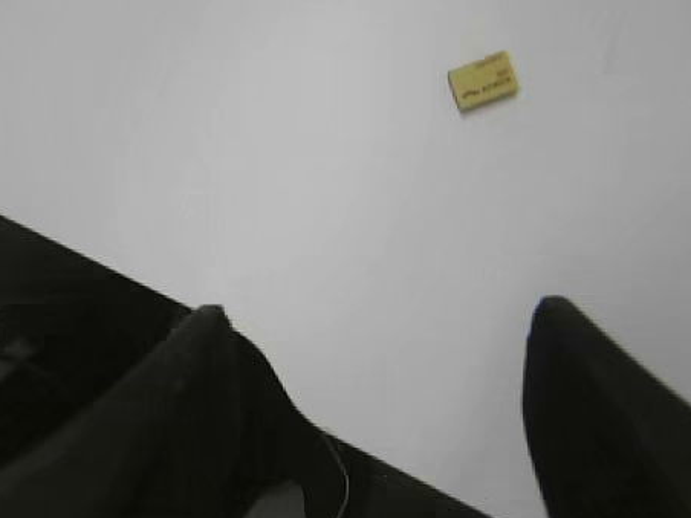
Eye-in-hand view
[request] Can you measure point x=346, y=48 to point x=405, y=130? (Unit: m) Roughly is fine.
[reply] roughly 0.05 meters
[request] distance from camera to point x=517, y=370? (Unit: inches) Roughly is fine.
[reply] roughly 15 inches
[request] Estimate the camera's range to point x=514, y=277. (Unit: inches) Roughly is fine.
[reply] roughly 15 inches
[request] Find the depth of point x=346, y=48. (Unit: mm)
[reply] roughly 387 millimeters
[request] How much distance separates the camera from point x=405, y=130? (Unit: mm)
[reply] roughly 384 millimeters
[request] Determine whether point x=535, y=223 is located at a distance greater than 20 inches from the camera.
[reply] no
